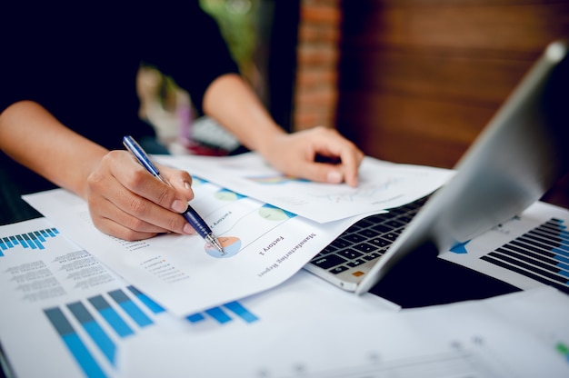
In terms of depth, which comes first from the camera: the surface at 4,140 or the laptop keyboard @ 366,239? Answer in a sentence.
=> The laptop keyboard @ 366,239 is nearer the lens.
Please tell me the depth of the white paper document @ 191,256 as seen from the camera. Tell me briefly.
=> About 41.6 centimeters from the camera.
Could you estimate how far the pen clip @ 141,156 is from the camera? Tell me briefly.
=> Looks like 46.7 centimeters.
